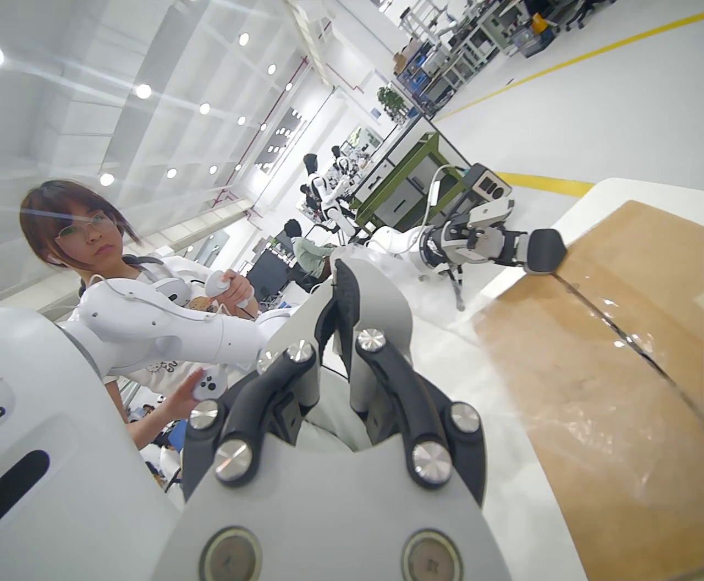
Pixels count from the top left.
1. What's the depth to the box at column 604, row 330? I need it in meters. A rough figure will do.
0.23 meters
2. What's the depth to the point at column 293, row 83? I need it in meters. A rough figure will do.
6.16 meters
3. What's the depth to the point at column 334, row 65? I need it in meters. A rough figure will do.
5.84 meters
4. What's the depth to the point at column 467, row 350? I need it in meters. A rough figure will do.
0.36 meters
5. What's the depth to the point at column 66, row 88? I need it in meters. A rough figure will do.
3.42 meters
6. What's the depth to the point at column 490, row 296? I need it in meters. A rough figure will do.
0.38 meters
